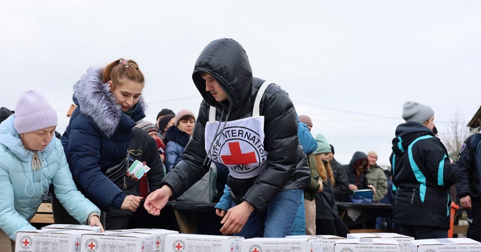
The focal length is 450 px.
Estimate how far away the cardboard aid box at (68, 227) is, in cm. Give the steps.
Endpoints: (42, 227), (101, 229)
Real span ≈ 32.3 cm
Span in pixels = √((101 - 42)² + (229 - 227)²) = 59 px
Distance from the camera = focal length × real span / span in pixels = 450 × 32.3 / 59 = 246.4 cm
